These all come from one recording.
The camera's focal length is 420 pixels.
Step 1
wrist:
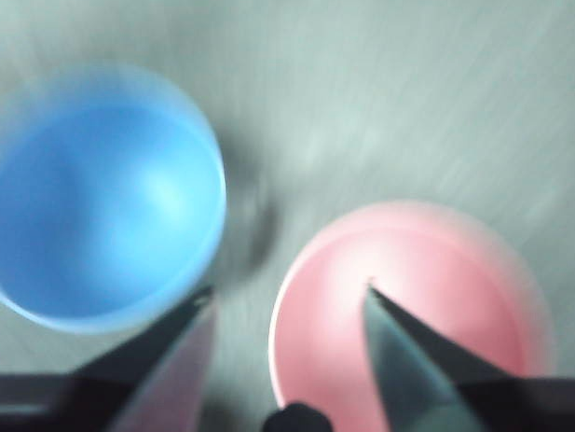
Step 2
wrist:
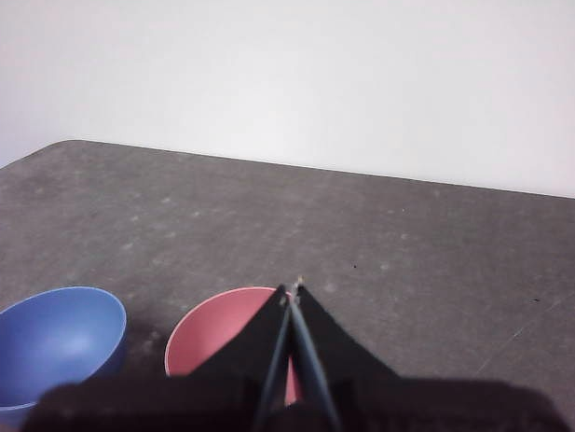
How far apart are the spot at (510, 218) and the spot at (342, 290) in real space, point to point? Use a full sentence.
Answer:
The real-world distance between the spot at (510, 218) and the spot at (342, 290) is approximately 324 mm.
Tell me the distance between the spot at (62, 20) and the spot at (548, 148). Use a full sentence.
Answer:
The spot at (62, 20) and the spot at (548, 148) sit about 940 mm from each other.
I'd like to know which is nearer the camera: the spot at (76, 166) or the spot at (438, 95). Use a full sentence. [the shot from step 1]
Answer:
Comparing how far the spot at (76, 166) and the spot at (438, 95) are from the camera, the nearer is the spot at (76, 166).
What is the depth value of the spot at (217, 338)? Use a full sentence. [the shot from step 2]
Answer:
The distance from the camera to the spot at (217, 338) comes out to 442 mm.
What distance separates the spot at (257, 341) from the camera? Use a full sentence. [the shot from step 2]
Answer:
The spot at (257, 341) lies at roughly 93 mm from the camera.
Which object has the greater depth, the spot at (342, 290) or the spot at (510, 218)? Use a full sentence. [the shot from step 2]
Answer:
Out of the spot at (342, 290) and the spot at (510, 218), the one further from the camera is the spot at (510, 218).
